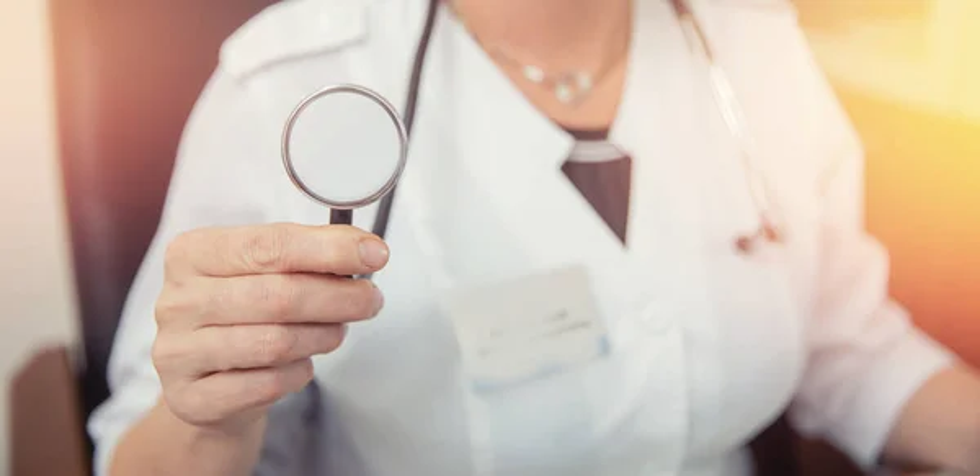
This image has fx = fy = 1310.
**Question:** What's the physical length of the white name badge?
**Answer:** 0.088 meters.

